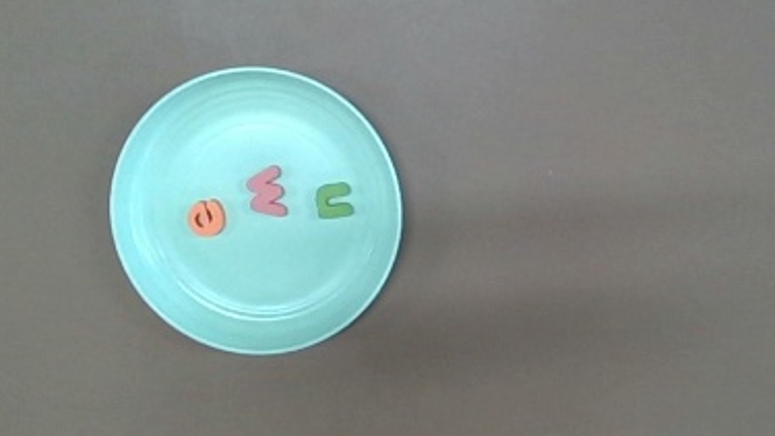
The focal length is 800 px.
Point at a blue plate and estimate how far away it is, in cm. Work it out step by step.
Pixel: (255, 191)
Edges: (152, 107), (358, 313)
Apparent span = √((358 − 152)² + (313 − 107)²) = 291 px
Real span ≈ 19.7 cm
Depth = focal length × real span / apparent span = 800 × 19.7 / 291 = 54.2 cm
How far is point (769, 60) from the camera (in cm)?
54.3
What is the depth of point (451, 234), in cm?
56.5
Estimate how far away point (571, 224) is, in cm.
56.2
